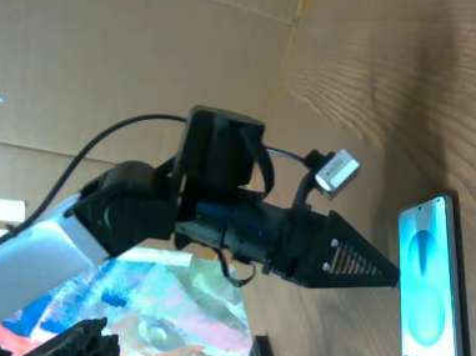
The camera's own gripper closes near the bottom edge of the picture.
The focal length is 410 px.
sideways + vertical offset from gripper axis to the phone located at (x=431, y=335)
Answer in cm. 10.7 centimeters right; 16.3 centimeters down
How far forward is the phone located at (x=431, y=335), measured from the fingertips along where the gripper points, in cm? 17.0 centimeters
